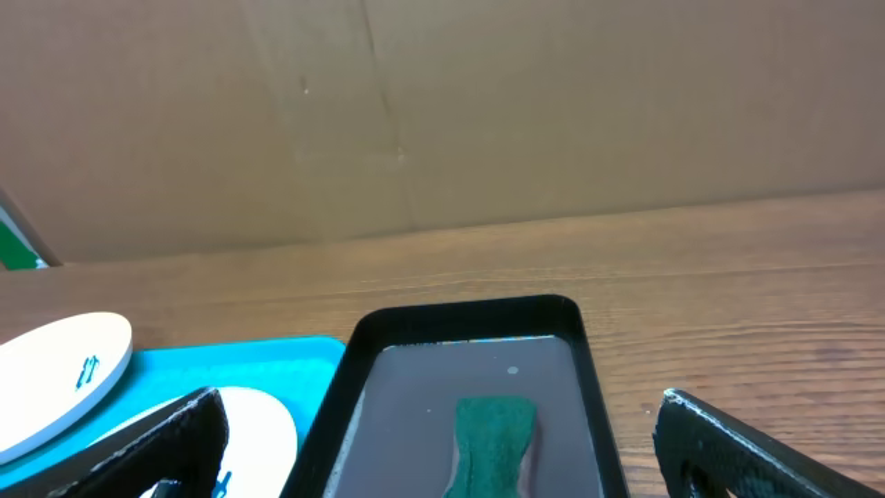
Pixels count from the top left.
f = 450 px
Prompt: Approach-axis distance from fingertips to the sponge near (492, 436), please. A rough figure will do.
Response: 13cm

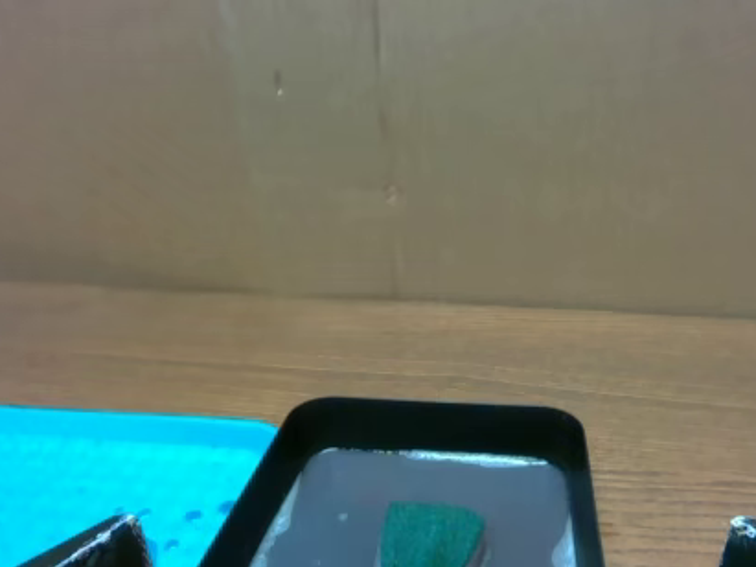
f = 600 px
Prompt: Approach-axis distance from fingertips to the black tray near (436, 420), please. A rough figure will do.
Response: 27cm

